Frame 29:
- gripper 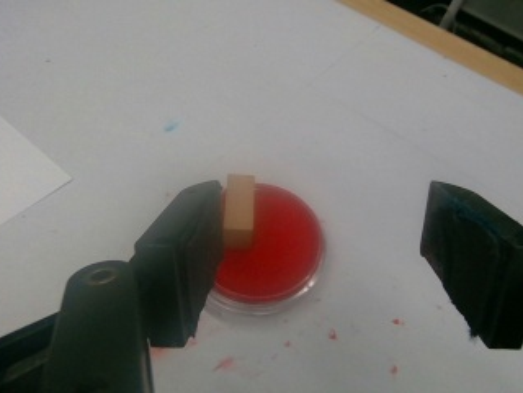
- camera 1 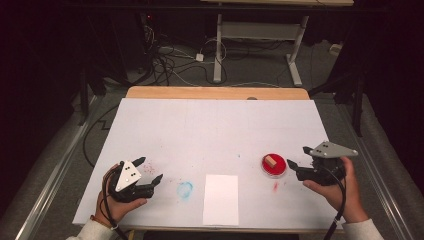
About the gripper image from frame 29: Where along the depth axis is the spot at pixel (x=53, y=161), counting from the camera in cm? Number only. 23.8
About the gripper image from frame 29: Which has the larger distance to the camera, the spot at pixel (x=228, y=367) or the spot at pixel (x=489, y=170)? spot at pixel (x=489, y=170)
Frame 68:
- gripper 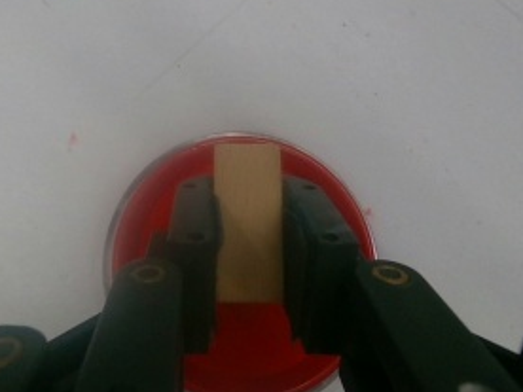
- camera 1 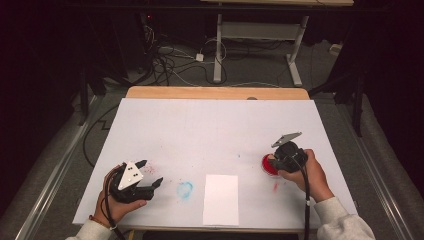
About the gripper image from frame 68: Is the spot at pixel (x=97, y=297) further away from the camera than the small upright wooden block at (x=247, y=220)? yes
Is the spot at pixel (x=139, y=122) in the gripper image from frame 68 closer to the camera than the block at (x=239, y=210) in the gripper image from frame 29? yes
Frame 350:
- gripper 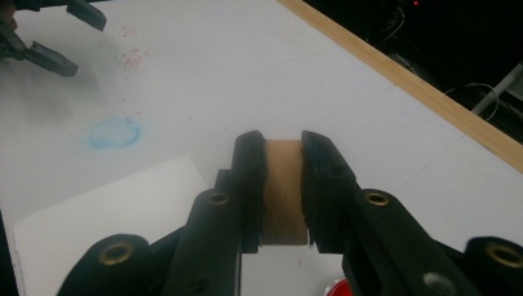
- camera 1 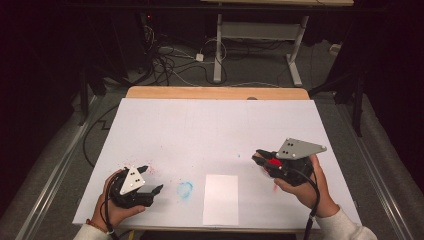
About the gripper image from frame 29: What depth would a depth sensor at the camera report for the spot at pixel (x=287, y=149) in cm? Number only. 26.3
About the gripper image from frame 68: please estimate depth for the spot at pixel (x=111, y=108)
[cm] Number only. 13.2
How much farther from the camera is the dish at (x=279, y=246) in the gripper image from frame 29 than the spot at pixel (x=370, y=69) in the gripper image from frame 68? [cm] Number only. 4.1
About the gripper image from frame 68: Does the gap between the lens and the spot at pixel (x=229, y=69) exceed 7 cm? yes
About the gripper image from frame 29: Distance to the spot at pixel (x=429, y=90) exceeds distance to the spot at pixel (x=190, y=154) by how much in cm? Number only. 7.1
